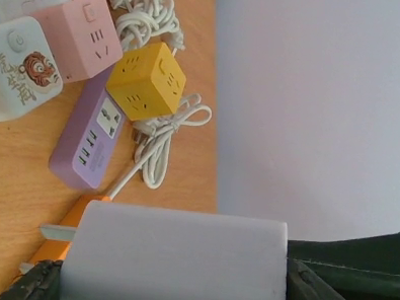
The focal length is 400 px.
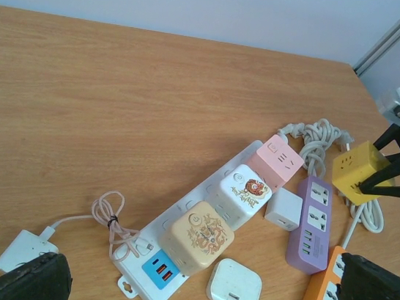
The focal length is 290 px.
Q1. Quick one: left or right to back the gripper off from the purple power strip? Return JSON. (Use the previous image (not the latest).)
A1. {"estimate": "right"}

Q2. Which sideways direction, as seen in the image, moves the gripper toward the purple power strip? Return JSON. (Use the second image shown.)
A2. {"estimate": "right"}

